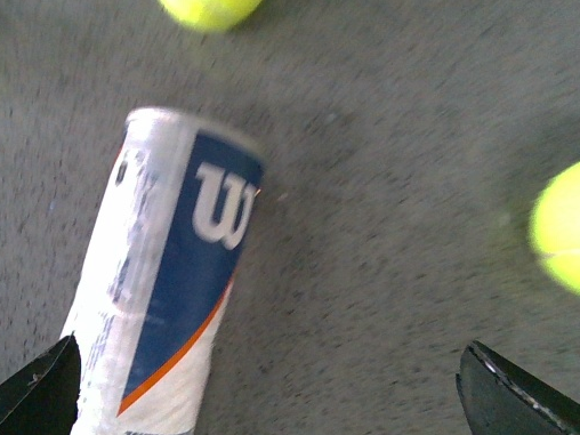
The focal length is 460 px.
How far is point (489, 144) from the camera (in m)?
0.247
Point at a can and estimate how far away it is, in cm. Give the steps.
Location: (153, 289)
Edges: (73, 303), (212, 340)
Apparent size = sqrt((212 - 73)^2 + (340 - 303)^2) = 144 px
Physical size: about 6.7 cm
Depth = focal length * physical size / apparent size = 460 * 6.7 / 144 = 21.4 cm
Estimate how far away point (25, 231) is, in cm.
29.6
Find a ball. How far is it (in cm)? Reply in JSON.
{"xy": [209, 1], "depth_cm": 24.5}
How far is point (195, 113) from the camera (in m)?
0.284
